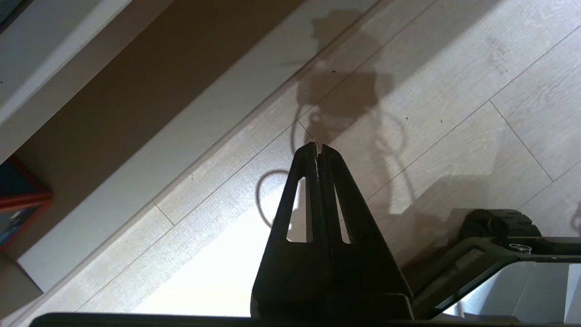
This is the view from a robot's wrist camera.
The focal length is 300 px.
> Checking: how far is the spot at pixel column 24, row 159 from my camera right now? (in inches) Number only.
18.7
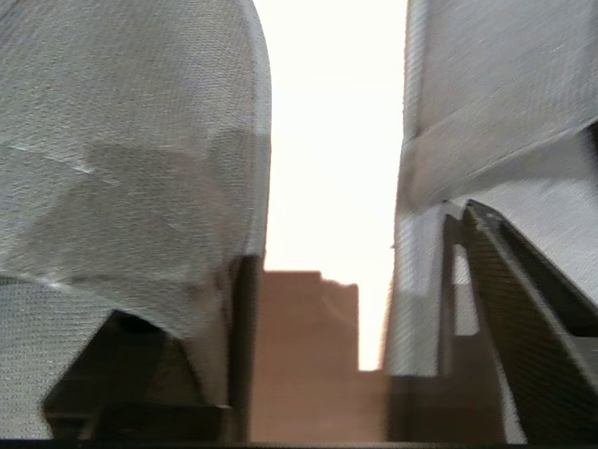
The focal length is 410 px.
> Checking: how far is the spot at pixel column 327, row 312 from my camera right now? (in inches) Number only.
5.8
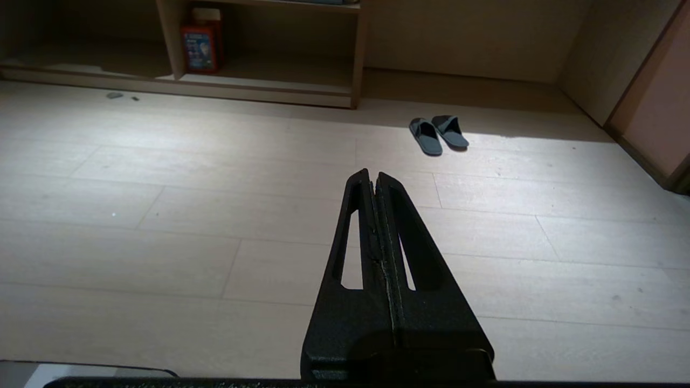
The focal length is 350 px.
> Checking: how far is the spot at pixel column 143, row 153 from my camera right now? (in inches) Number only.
48.8
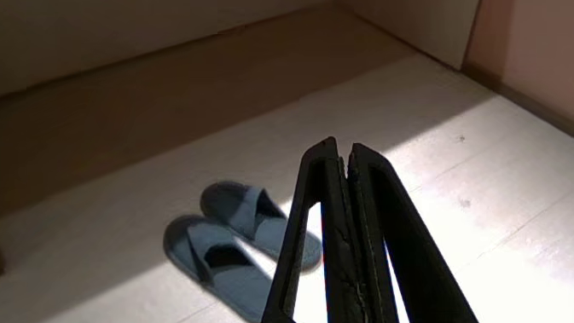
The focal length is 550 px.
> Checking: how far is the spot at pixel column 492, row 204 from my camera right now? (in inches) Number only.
43.5
